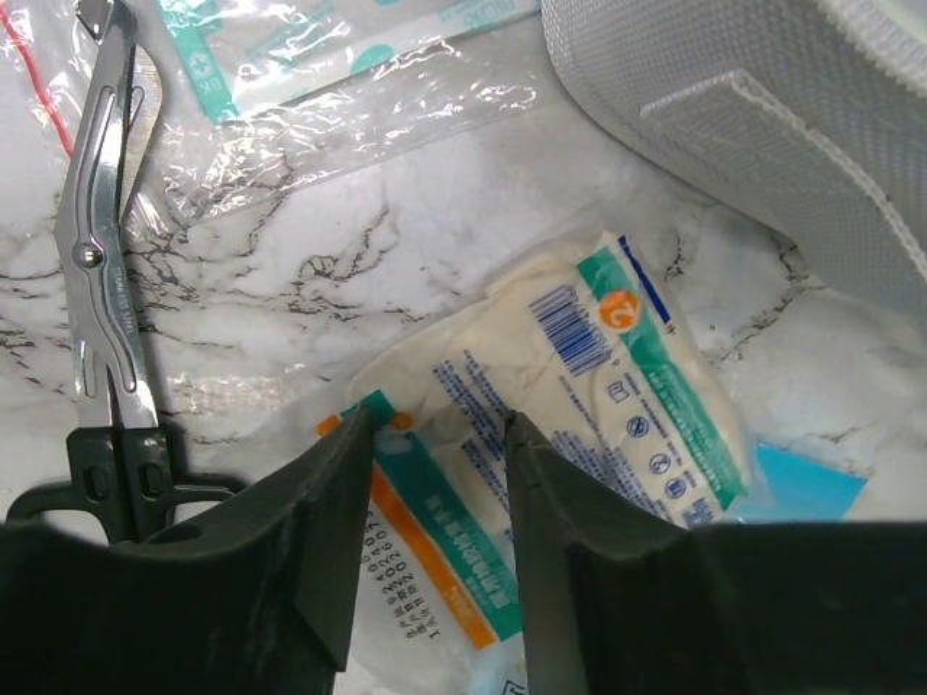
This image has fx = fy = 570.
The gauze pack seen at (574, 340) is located 4 cm from the end effector's fingertips.
